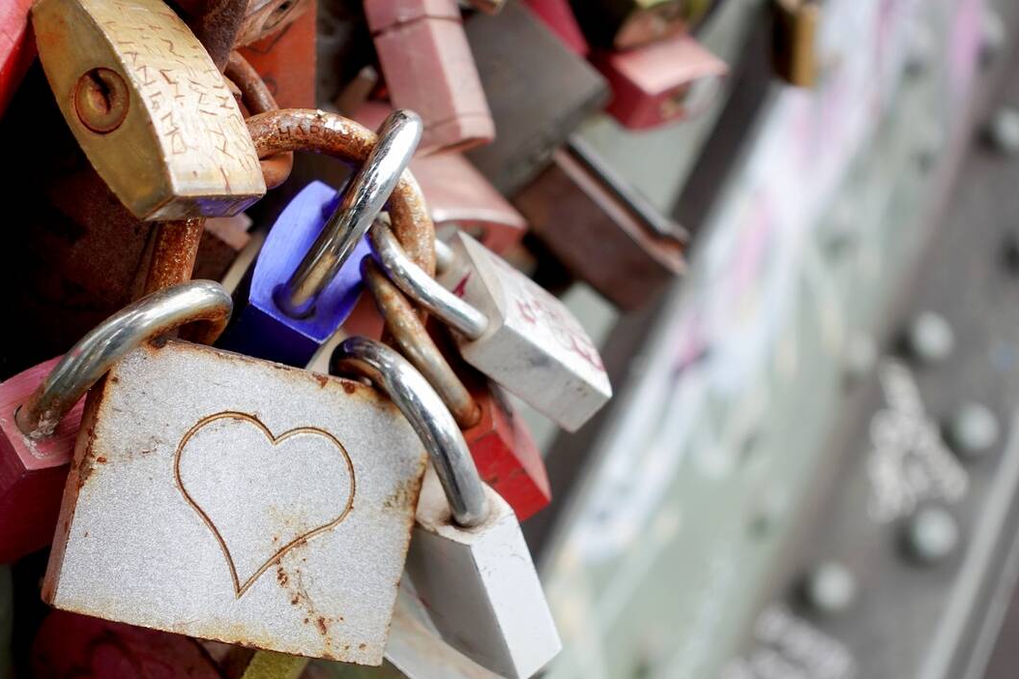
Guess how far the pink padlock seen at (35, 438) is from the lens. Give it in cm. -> 20 centimetres
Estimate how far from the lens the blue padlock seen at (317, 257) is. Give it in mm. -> 208 millimetres
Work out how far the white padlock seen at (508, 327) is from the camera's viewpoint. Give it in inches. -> 9 inches
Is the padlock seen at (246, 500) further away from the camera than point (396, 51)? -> no
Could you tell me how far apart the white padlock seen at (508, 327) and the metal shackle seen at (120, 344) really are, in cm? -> 5 centimetres
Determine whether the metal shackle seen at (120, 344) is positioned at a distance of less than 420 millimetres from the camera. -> yes
